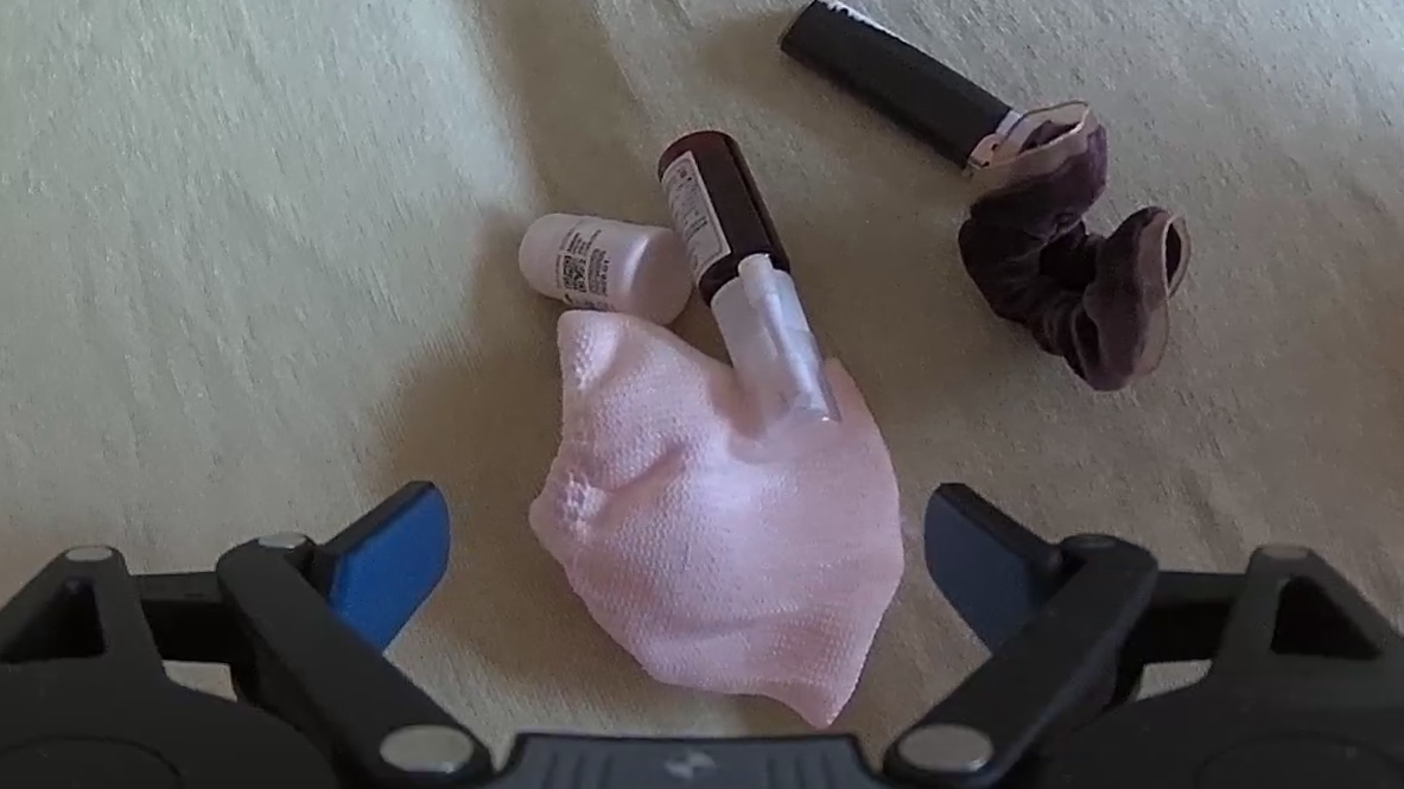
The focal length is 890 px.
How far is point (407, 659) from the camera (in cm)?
21.1
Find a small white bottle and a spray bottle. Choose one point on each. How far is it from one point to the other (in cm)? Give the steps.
Small white bottle: pixel (605, 268), depth ≈ 23.0 cm
Spray bottle: pixel (731, 239), depth ≈ 21.7 cm
Difference across the image ≈ 3.3 cm
Depth difference = 23.0 − 21.7 = 1.3 cm
Distance = √(difference across the image² + depth difference²) = √(3.3² + 1.3²) = 3.5 cm
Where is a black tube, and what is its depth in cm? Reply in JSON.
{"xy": [891, 78], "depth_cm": 24.1}
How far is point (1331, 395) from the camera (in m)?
0.205
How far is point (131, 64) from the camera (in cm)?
27.9
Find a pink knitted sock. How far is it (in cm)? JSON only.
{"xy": [731, 547], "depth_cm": 19.1}
